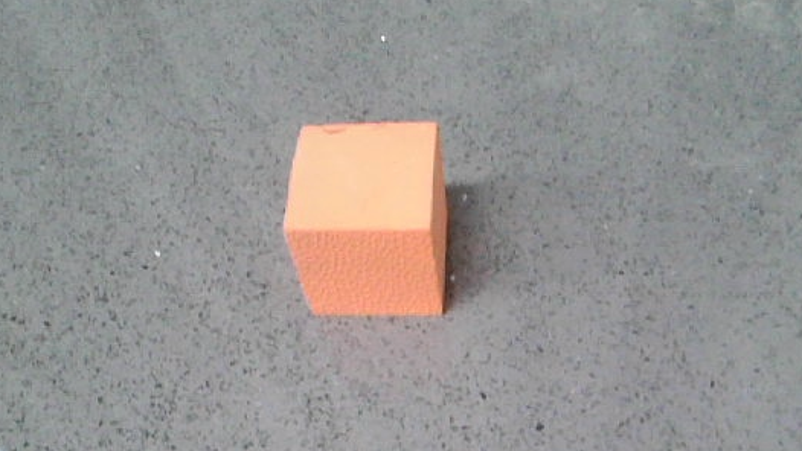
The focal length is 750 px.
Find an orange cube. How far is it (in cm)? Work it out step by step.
Pixel: (368, 203)
Edges: (365, 124), (365, 314)
Apparent size = 314 - 124 = 190 px
Actual size ~ 8.3 cm
Depth = focal length * actual size / apparent size = 750 * 8.3 / 190 = 32.8 cm
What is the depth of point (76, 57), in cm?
46.7
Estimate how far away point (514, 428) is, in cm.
30.4
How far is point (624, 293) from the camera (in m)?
0.339
